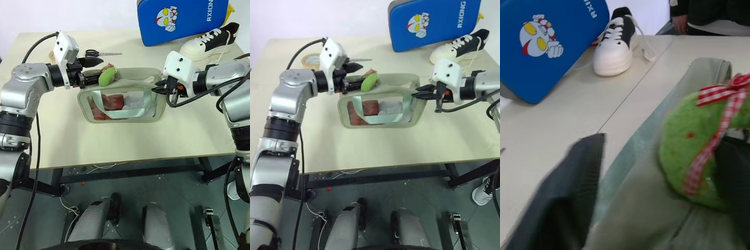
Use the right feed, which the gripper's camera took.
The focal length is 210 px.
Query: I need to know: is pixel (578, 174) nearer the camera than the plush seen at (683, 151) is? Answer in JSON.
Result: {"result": true}
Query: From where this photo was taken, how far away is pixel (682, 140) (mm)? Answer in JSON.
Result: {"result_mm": 92}
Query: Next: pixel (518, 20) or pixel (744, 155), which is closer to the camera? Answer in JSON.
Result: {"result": "pixel (744, 155)"}
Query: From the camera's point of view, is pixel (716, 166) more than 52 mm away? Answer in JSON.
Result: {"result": true}
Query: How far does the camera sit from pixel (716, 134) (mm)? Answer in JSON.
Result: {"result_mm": 88}
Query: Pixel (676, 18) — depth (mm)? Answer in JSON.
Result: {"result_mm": 770}
